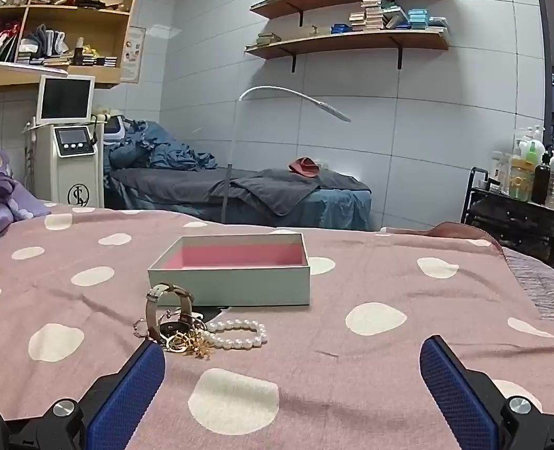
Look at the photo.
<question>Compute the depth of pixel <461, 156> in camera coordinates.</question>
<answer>1.26 meters.</answer>
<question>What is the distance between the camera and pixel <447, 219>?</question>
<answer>1.34 meters.</answer>
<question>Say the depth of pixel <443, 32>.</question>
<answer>1.08 meters.</answer>
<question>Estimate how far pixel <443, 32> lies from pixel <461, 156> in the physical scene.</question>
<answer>0.58 meters.</answer>
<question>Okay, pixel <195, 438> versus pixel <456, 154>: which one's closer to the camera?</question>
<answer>Pixel <195, 438>.</answer>
